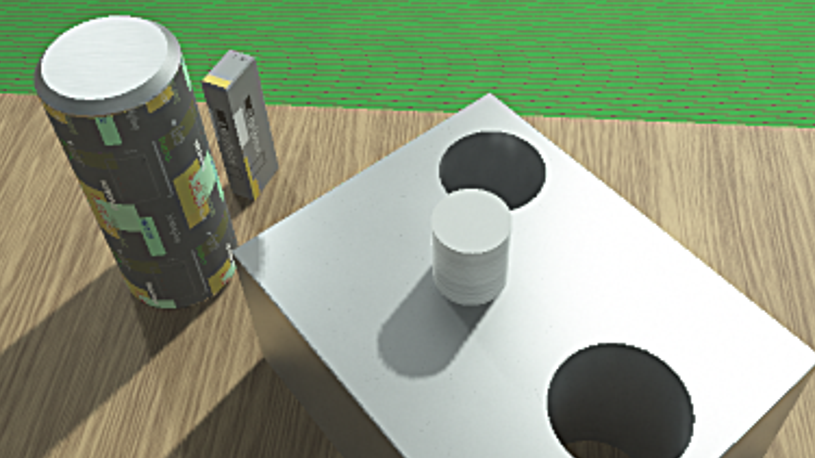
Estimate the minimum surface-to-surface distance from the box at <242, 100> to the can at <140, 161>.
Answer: 2.0 cm
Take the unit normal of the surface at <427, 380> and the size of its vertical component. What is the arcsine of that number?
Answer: 90 deg
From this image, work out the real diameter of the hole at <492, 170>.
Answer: 4.3 cm
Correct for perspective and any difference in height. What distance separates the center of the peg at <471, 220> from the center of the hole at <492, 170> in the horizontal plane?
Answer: 5.0 cm
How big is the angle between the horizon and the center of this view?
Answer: 53 deg
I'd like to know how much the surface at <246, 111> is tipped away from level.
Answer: 90 deg
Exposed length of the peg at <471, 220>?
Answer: 3.2 cm
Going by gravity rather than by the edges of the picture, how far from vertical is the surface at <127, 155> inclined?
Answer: 0 deg
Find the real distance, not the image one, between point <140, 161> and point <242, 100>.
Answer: 8.3 cm
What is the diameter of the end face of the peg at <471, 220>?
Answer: 2.8 cm
